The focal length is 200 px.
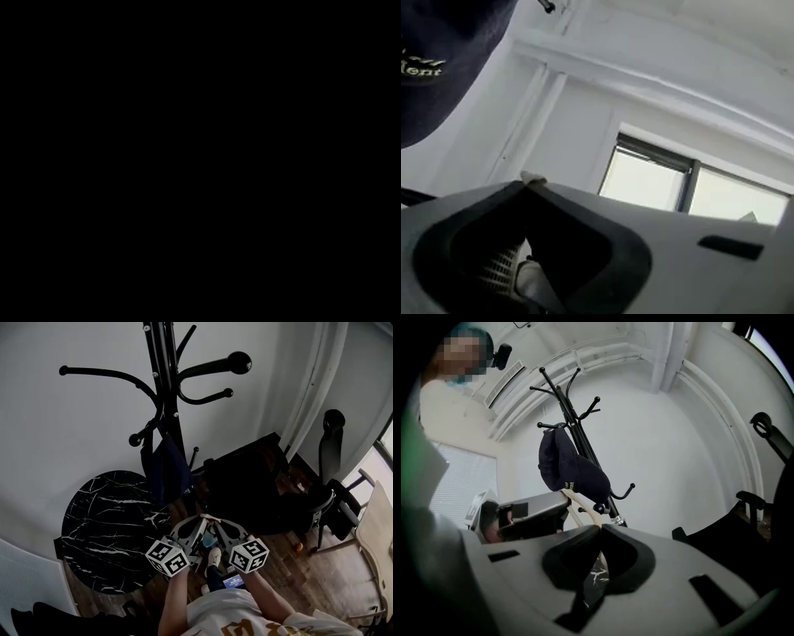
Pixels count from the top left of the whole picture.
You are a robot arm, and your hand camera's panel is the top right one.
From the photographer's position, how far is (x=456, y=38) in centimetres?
6.7

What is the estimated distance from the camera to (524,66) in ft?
4.895

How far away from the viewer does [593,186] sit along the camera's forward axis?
1686mm

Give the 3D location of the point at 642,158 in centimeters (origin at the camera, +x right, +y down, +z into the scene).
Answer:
(43.6, 1.9, 210.1)

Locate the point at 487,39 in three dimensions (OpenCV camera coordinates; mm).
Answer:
(-68, -74, 97)

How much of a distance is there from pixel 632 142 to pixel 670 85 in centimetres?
72.8

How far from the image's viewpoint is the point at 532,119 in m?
1.497

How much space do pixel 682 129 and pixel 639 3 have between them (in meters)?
1.470

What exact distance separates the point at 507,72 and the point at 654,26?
164.4cm

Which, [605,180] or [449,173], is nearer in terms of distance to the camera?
[449,173]

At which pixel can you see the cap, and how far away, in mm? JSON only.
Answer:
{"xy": [433, 29], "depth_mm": 53}

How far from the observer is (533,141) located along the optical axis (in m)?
1.477

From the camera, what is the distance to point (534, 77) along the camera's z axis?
4.949ft

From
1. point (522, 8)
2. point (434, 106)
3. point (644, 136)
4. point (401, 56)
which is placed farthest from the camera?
point (644, 136)

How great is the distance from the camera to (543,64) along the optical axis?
5.044ft

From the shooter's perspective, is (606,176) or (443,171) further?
(606,176)

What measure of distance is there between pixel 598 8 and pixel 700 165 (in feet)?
6.370

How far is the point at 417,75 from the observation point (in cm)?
7.2
